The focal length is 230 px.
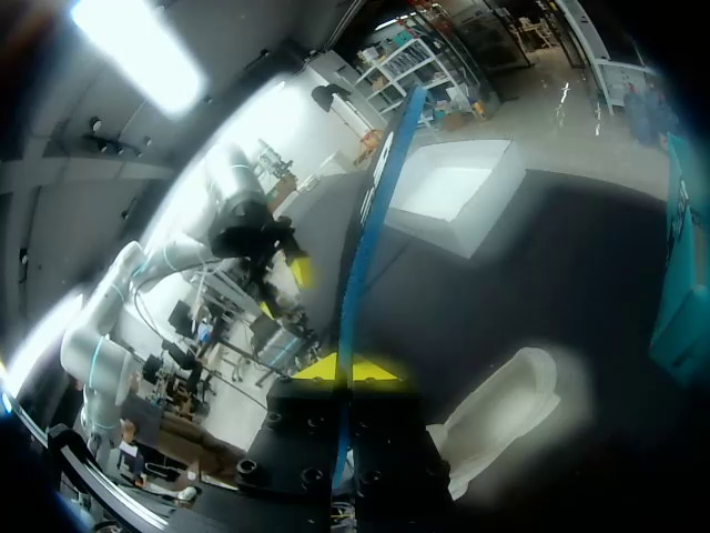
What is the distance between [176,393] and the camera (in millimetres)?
3460

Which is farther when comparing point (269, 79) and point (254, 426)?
point (269, 79)

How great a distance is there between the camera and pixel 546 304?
251 mm

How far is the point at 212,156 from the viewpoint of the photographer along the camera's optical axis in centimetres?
40.5

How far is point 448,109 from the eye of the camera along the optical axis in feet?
8.083

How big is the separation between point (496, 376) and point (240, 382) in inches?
120.88

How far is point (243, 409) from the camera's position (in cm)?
207.5

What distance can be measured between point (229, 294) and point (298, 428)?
217.4cm

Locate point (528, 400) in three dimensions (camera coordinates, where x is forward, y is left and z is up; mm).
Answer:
(157, -185, -134)

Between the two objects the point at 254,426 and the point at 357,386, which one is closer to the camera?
the point at 357,386

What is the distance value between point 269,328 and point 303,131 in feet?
12.395

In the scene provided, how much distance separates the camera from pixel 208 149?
131.75 inches

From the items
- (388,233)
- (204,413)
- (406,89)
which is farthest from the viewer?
(406,89)

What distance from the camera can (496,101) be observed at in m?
2.135

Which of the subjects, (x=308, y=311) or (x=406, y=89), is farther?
(x=406, y=89)

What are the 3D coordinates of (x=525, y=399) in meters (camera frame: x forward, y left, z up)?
(0.161, -0.184, -0.134)

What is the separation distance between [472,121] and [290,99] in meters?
3.352

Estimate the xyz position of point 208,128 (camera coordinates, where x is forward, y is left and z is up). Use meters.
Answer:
(3.211, 2.609, 2.632)

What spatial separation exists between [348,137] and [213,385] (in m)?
5.322

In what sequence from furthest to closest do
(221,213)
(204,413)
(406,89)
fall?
(406,89) → (204,413) → (221,213)

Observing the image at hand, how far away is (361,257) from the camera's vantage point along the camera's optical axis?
8.5 cm

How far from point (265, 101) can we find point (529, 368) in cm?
500.9

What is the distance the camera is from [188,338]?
3.953 metres
